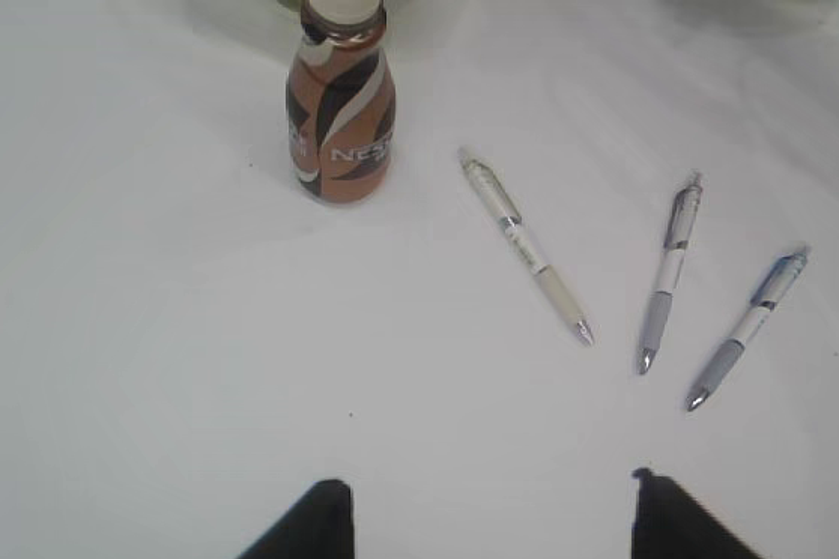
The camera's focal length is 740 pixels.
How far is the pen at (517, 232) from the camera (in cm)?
47.8
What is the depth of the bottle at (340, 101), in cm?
36.7
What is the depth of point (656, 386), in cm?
45.9
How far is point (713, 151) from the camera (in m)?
0.52
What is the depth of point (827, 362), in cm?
48.8
